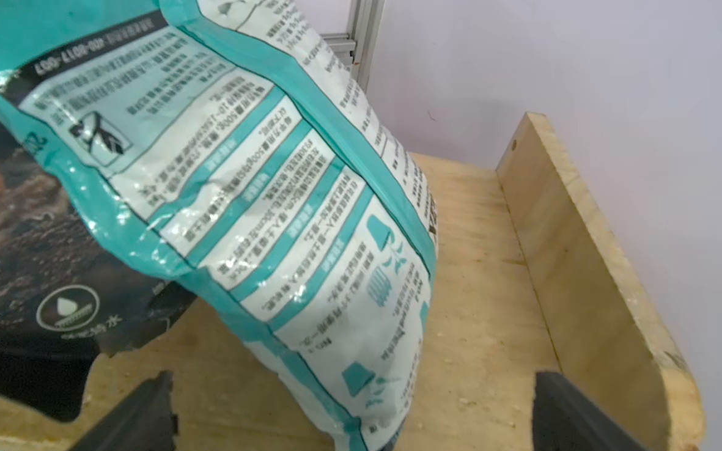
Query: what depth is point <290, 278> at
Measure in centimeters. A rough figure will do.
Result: 12
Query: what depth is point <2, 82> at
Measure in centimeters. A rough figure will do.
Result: 8
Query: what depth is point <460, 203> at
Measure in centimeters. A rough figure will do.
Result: 28
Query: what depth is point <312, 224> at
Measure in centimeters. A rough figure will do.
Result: 13
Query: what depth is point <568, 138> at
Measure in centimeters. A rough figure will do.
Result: 32
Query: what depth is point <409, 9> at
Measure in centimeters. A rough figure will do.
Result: 44
